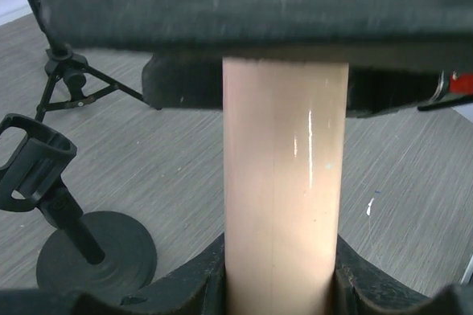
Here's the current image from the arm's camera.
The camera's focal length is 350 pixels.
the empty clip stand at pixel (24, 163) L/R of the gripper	left
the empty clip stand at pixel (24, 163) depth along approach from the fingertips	5 centimeters
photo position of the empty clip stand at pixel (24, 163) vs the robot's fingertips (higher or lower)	higher
